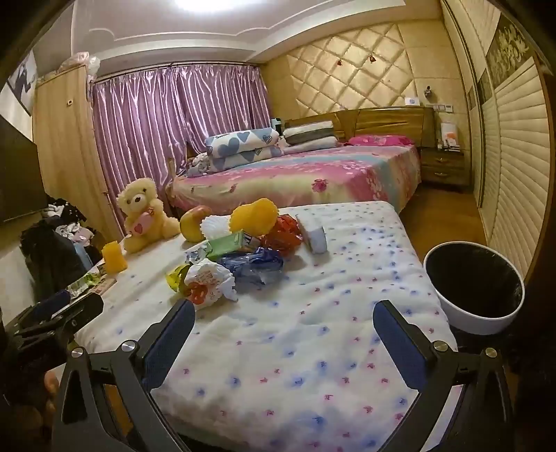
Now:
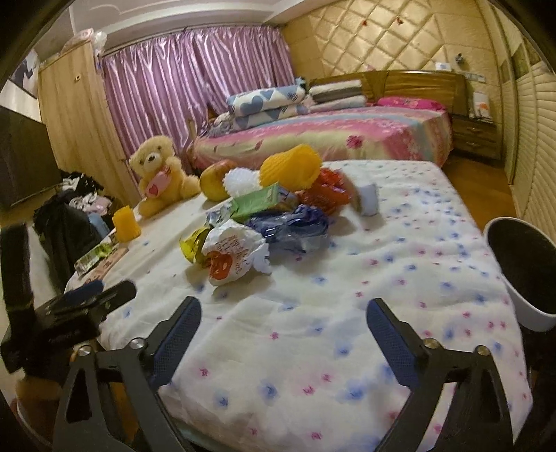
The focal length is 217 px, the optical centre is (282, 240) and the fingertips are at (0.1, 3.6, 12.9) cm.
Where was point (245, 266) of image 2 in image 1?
[217, 293]
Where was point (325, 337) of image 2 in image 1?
[276, 344]
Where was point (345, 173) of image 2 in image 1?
[299, 219]
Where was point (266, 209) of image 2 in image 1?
[234, 250]
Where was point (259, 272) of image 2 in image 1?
[227, 299]
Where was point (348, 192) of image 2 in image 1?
[302, 235]
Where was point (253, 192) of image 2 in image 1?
[224, 237]
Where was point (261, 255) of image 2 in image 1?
[229, 285]
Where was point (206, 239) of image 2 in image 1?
[188, 273]
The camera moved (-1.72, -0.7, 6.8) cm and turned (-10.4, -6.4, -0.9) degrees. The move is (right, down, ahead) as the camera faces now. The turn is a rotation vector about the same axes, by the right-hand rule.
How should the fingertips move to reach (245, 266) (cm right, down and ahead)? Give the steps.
In image 1: (217, 293)
Lens distortion: too large to triangulate
Depth ≈ 21.8 cm
Right of the camera = (x − centre x) × depth ÷ focal length = (245 − 282) × 21.8 ÷ 217 = -3.7 cm
Down from the camera = (y − centre y) × depth ÷ focal length = (266 − 240) × 21.8 ÷ 217 = 2.6 cm
From the fingertips = (right, down, depth) − fingertips = (-3.7, 2.6, 21.8) − (0.1, 3.6, 12.9) = (-3.8, -1.0, 8.9) cm
Between the fingers? no
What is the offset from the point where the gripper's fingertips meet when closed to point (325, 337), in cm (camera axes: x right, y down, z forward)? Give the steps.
In image 1: (276, 344)
Lens distortion: small
With the camera's turn undone = (276, 344) rotated by (10.4, 6.4, 0.9) degrees = (299, 299)
Disparity in y = 299 − 337 = -38 px
Pixels from centre = 299 − 240 = 59 px
Depth = (focal length × move down − pixels from centre × move ahead) ÷ disparity = (217 × (-0.7) − 59 × 6.8) ÷ (-38) = (-151.9 − 401.2) ÷ (-38) = -553.1 ÷ (-38) = 14.6 cm
Right of the camera ≈ 3.2 cm
Down from the camera ≈ 7.2 cm
From the fingertips = (right, down, depth) − fingertips = (3.2, 7.2, 14.6) − (0.1, 3.6, 12.9) = (3.1, 3.6, 1.7) cm
Between the fingers? no
